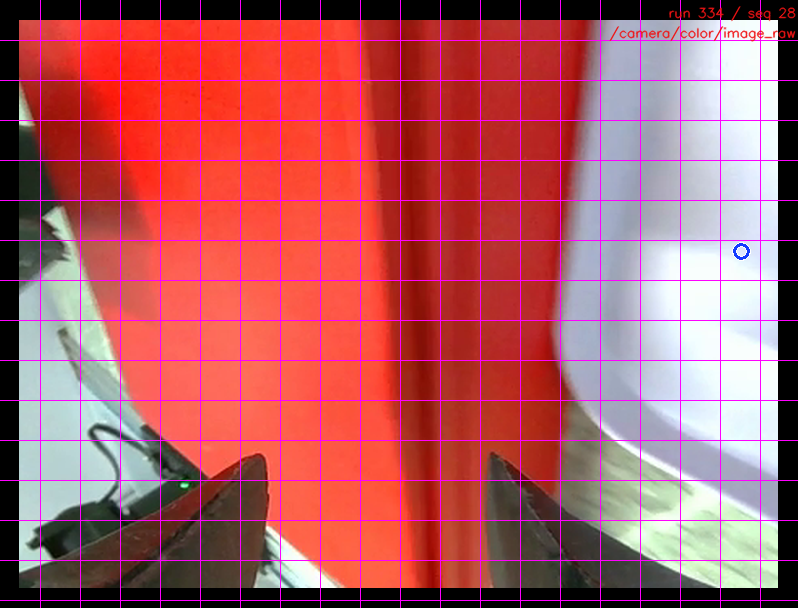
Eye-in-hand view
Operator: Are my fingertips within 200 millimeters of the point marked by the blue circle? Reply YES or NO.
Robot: YES
